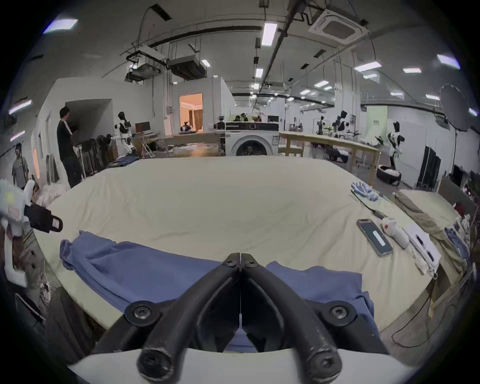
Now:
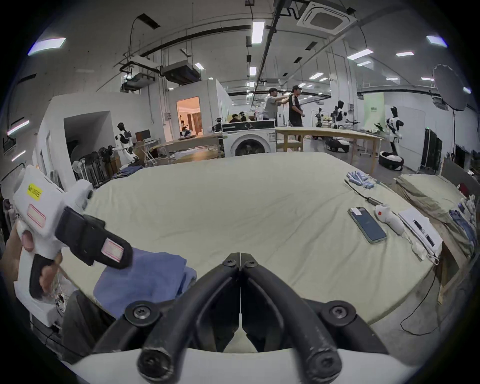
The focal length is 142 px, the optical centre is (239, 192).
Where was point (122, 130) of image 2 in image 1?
[122, 119]
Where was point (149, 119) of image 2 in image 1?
[150, 111]
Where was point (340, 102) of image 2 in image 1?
[343, 112]
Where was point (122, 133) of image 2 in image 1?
[122, 122]
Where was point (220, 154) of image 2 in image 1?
[220, 152]
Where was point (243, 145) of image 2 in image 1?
[245, 145]
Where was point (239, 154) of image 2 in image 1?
[240, 154]
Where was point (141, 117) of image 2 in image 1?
[143, 108]
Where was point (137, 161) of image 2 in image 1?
[134, 152]
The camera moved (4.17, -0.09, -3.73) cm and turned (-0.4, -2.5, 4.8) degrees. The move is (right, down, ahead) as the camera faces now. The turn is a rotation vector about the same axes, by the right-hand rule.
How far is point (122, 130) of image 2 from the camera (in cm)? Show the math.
Same point in image 1: (122, 119)
Lens distortion: too large to triangulate
Depth ≈ 271.5 cm
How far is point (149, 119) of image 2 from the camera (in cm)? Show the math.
Same point in image 1: (150, 111)
Lens distortion: too large to triangulate
Depth ≈ 492.4 cm
